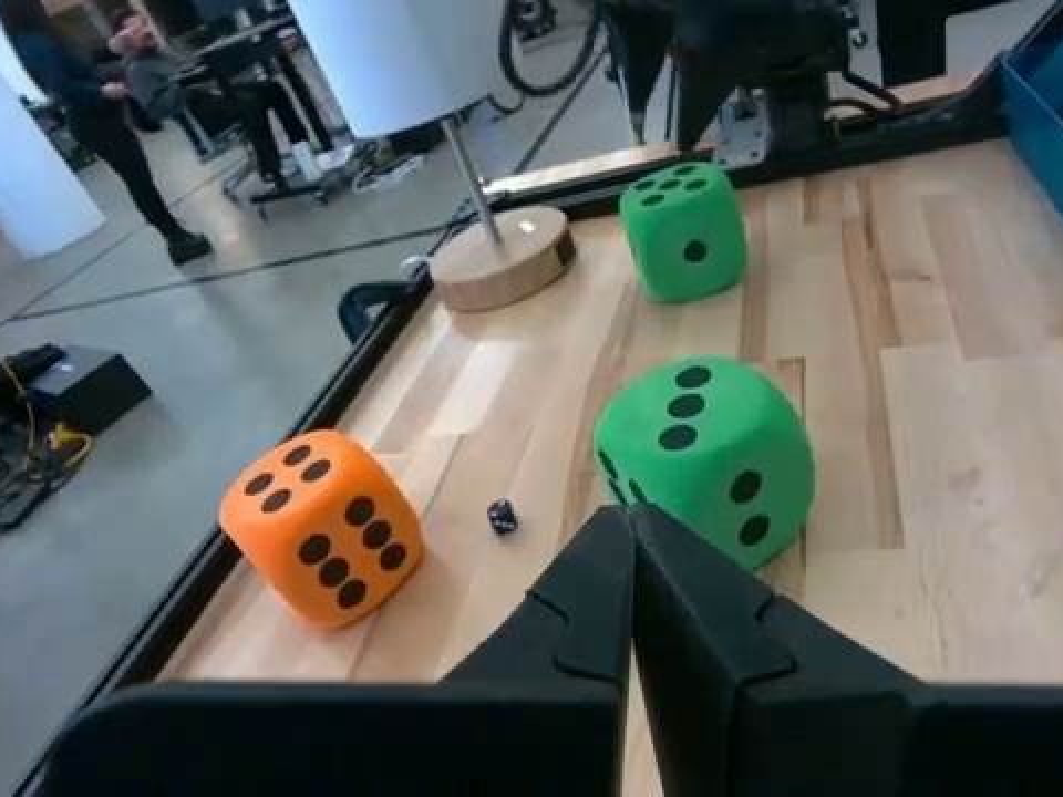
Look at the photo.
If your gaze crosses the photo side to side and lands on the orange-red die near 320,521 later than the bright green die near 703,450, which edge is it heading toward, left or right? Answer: left
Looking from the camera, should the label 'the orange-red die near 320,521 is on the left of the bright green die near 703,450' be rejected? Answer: no
